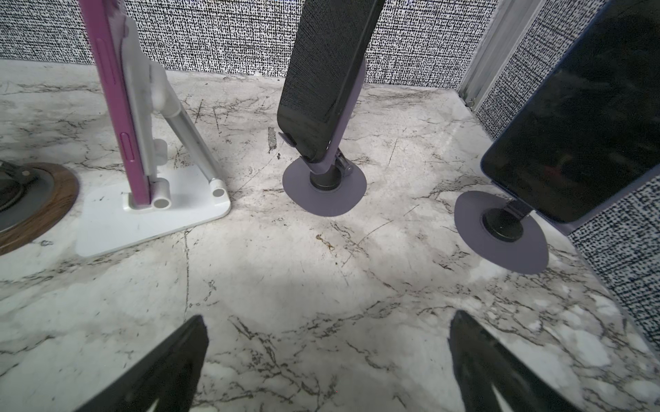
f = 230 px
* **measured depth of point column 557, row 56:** 299 millimeters.
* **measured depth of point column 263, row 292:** 168 millimeters.
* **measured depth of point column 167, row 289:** 165 millimeters.
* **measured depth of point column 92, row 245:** 172 millimeters.
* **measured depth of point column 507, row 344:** 160 millimeters.
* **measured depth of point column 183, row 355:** 77 millimeters.
